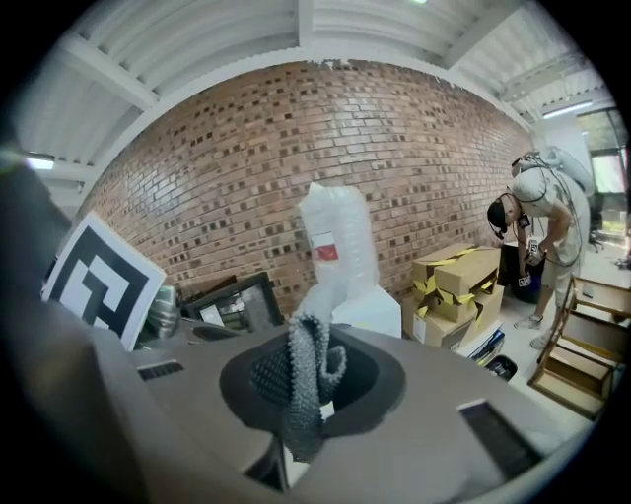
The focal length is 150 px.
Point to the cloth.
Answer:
[311, 379]

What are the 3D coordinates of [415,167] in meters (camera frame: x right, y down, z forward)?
(0.648, -0.548, 0.801)

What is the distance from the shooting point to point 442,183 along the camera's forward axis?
32.57 inches

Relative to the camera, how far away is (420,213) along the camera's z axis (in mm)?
846

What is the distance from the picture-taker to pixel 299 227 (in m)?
0.812

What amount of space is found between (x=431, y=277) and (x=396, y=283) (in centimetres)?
34.3

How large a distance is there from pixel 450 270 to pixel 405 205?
50.5 centimetres

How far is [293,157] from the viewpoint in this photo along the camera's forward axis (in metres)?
0.750

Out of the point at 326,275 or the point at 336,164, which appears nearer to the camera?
the point at 326,275

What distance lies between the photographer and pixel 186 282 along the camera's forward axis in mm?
819

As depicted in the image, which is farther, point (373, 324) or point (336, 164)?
point (336, 164)

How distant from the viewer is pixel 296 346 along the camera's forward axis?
7.6cm

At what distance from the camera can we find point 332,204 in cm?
48.5

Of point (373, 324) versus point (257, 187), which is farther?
point (257, 187)

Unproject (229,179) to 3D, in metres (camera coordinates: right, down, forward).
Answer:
(-0.513, -0.415, 0.744)

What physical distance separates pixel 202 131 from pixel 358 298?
1354 millimetres

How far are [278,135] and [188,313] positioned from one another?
0.984 meters

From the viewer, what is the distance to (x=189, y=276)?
81.4 centimetres
